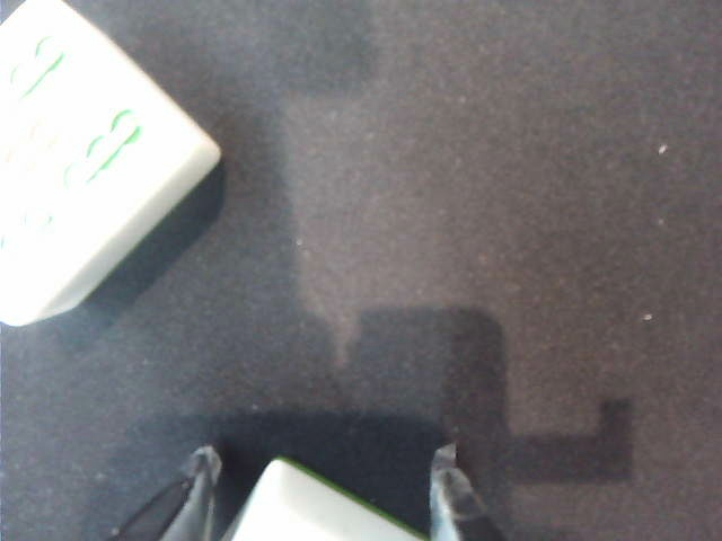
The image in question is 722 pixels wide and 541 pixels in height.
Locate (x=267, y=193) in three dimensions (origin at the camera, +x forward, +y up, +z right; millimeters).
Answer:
(105, 16, -21)

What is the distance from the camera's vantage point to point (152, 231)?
0.10 metres

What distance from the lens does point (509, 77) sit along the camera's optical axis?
0.340 ft

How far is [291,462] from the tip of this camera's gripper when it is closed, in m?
0.02

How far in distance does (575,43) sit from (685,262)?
51mm

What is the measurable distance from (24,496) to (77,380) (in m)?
0.03

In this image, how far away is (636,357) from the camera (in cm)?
11.0

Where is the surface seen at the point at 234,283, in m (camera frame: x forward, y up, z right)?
(0.106, -0.002, -0.028)

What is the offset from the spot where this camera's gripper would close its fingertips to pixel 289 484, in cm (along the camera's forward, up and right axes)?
(0.7, -0.4, -0.7)

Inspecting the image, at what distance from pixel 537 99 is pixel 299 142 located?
0.05 meters

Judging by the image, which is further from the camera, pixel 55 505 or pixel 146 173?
pixel 55 505

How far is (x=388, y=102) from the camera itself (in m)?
0.10

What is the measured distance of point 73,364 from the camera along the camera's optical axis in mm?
107

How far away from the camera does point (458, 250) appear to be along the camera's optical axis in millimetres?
107

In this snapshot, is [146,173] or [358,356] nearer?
[146,173]

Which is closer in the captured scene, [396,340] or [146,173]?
[146,173]

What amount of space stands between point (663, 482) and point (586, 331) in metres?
0.04

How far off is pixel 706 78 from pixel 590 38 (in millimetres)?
26

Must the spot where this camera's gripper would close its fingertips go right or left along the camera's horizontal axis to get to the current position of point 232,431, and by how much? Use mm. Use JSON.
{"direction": "left", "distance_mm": 20}

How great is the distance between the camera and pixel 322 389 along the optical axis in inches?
4.28

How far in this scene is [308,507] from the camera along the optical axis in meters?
0.10

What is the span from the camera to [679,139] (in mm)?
106

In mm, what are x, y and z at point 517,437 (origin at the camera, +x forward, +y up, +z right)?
(111, -36, 32)

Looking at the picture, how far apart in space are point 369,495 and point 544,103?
90 millimetres
